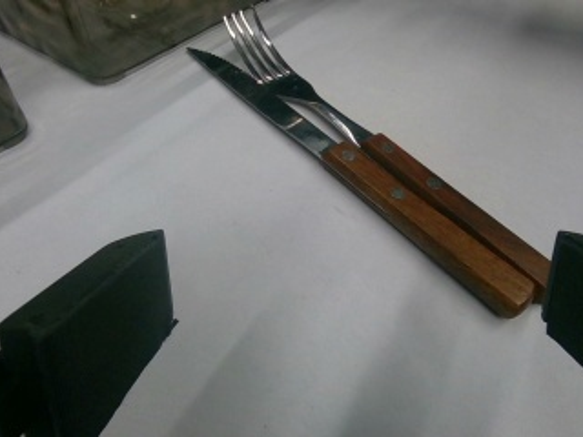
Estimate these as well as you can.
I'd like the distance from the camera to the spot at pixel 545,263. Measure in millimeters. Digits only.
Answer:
141
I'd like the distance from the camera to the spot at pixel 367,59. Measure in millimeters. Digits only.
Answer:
238
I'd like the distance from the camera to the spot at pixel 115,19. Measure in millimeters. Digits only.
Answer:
183
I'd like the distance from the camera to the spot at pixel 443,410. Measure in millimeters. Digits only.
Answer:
118
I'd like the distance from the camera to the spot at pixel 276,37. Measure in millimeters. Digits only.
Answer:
243
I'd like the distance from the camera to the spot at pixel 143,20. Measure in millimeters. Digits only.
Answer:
195
